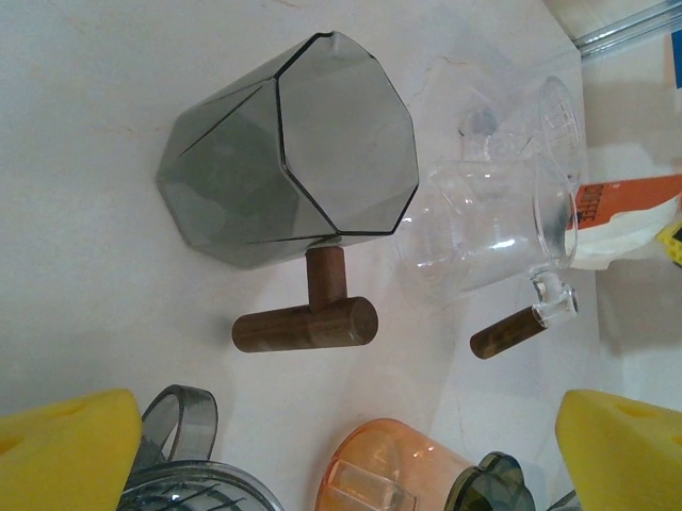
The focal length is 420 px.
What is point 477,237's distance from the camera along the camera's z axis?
30.3 cm

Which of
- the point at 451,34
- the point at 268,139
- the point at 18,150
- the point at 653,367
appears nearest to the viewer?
the point at 268,139

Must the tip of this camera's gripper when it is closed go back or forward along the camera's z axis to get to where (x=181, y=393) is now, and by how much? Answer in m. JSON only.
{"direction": "forward", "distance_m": 0.048}

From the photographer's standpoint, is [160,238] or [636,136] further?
[636,136]

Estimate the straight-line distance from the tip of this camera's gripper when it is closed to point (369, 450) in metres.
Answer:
0.215

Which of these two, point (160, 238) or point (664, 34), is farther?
point (664, 34)

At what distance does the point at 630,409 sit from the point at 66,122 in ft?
0.723

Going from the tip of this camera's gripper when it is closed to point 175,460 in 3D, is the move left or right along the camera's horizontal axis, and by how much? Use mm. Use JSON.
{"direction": "left", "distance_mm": 52}

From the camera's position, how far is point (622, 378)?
692 millimetres

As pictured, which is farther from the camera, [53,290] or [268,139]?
[53,290]

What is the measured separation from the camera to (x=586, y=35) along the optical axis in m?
0.745

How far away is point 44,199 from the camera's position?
17.2cm

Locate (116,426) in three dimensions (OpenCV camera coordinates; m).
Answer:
(-0.047, 0.036, 0.086)

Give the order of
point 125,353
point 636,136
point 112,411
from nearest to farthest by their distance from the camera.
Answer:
point 112,411, point 125,353, point 636,136

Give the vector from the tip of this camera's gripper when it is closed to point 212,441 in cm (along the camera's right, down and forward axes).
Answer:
(-4.5, 2.8, 4.7)

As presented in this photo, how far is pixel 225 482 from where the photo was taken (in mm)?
131

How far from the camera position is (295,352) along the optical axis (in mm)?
255

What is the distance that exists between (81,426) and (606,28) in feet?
3.060

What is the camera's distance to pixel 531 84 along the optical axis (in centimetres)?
57.1

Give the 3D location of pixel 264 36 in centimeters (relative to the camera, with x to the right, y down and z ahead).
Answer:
(-4.8, -13.7, 26.1)

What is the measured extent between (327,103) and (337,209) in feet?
0.134

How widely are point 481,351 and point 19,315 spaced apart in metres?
0.299

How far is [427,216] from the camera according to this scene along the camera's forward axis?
0.362 metres

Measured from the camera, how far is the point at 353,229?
16.4 centimetres

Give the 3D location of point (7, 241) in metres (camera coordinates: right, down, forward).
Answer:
(-0.131, -0.005, 0.163)

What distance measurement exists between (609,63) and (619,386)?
573mm

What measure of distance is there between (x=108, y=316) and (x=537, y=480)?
1.611 ft
